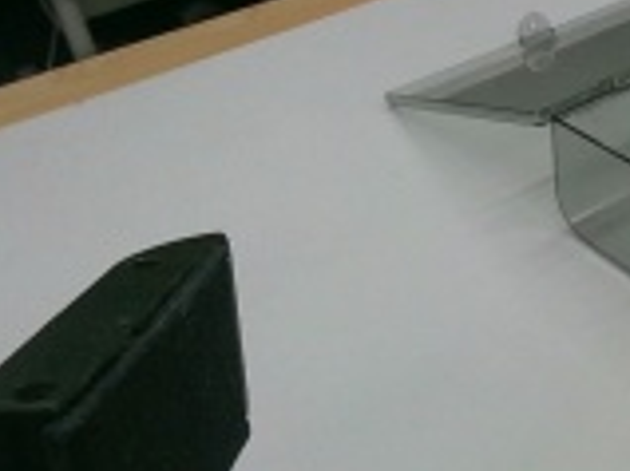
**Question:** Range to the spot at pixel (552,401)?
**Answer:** ~249 millimetres

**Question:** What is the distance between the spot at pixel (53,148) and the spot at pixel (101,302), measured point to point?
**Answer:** ~372 millimetres

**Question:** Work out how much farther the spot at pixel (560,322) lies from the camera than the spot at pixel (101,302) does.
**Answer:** ~182 millimetres

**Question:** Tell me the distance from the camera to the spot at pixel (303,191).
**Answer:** ~373 millimetres

